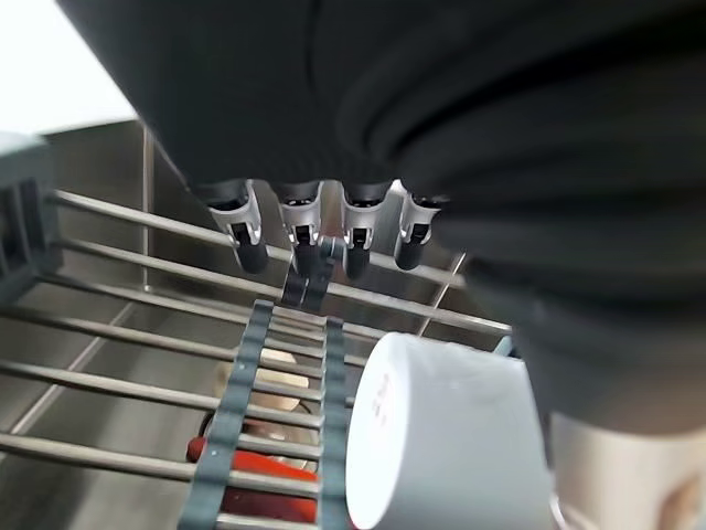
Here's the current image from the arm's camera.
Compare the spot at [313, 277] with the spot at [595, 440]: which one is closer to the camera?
The spot at [595, 440].
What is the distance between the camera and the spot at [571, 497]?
76 millimeters.
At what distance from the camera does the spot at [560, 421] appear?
73 millimeters.
